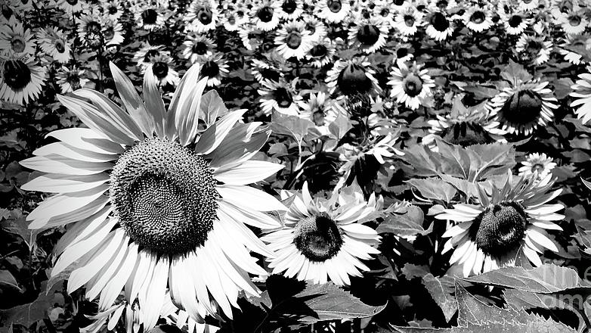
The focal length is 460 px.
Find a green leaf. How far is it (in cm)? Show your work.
Position in the image: (532, 278)
Opposite edges: (465, 278), (589, 286)
Size in the image = √((589 − 465)² + (286 − 278)²) = 124 px
Physical size ≈ 19.0 cm
Depth = focal length × physical size / size in the image = 460 × 19.0 / 124 = 70.5 cm
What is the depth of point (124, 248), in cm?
80.5
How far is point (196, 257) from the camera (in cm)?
80.5
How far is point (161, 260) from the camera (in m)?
0.809
